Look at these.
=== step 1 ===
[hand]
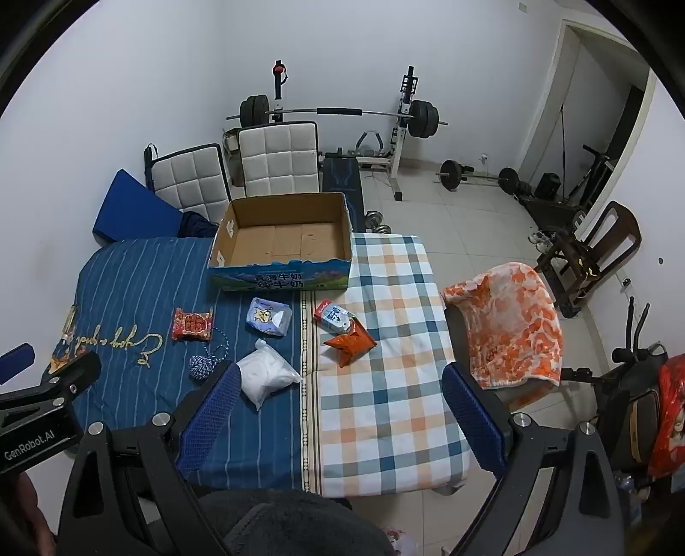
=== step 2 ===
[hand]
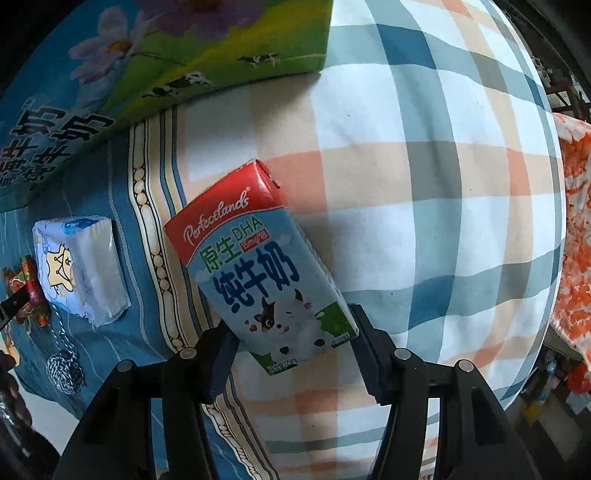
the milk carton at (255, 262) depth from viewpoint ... 8.0cm
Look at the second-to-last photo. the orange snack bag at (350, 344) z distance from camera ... 54.7cm
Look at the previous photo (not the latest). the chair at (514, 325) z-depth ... 59.1cm
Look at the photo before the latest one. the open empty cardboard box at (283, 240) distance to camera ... 72.7cm
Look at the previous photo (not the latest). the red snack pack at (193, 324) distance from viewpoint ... 55.1cm
